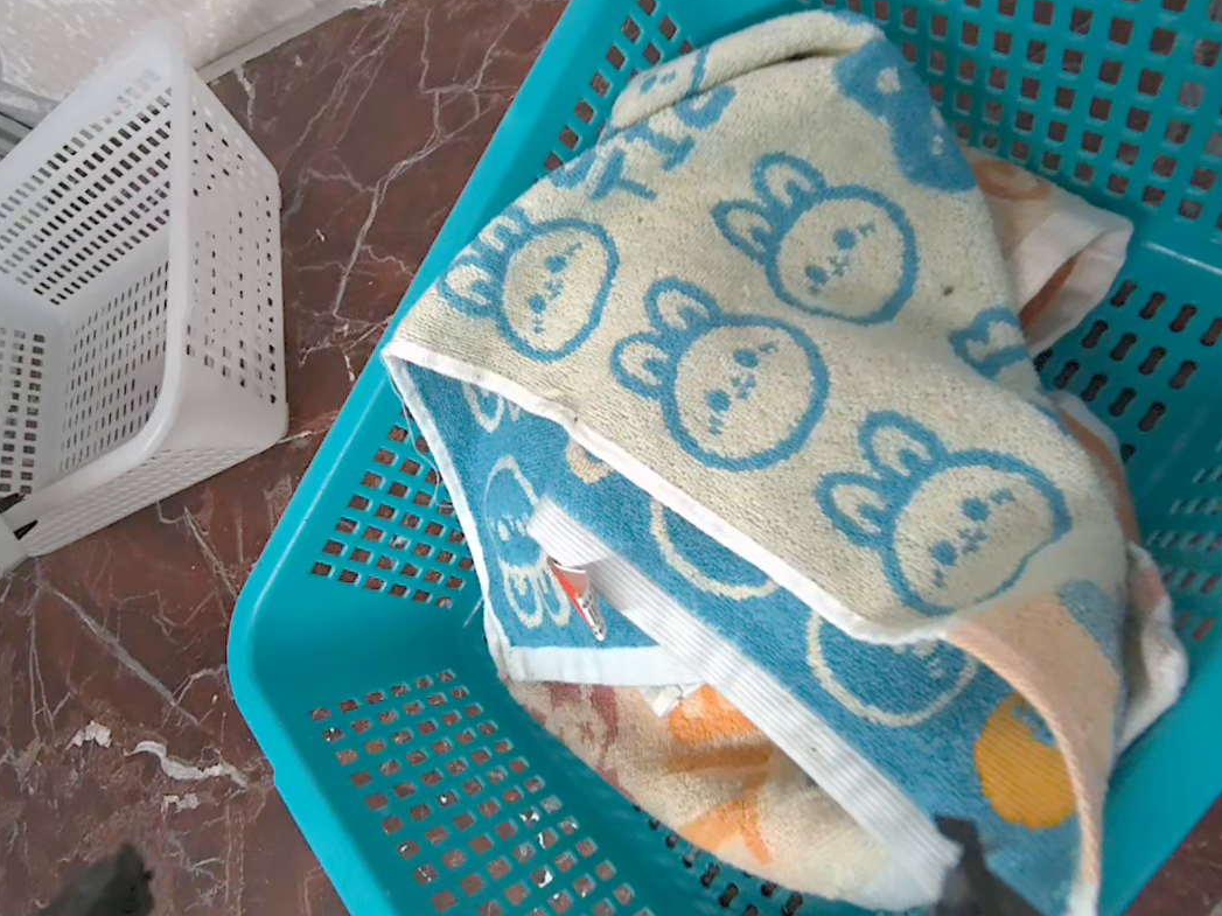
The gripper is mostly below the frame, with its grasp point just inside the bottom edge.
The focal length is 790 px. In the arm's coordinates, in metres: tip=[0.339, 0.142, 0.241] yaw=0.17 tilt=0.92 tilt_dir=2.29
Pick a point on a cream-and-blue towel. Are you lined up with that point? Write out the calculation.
Cream-and-blue towel: at (714, 373)
Going straight down, the gripper lands at: (844, 768)
Gap right in the picture ≈ -0.021 m
Gap up in the picture ≈ 0.109 m
Picture right, in the arm's axes = (cos(yaw), sin(yaw)) = (cos(0.17), sin(0.17)) = (0.986, 0.169)
Picture up, in the arm's axes = (-sin(yaw), cos(yaw)) = (-0.169, 0.986)
Move = gap right · picture right + gap up · picture up = -0.021 · (0.986, 0.169) + 0.109 · (-0.169, 0.986) = (-0.039, 0.104) m
New position = tip + move = (0.339, 0.142) + (-0.039, 0.104) = (0.300, 0.246) m
Length of the move = √((-0.039)² + 0.104²) = 0.111 m
Lined up (within 0.02 m)? 0.111 ≥ 0.02, so no
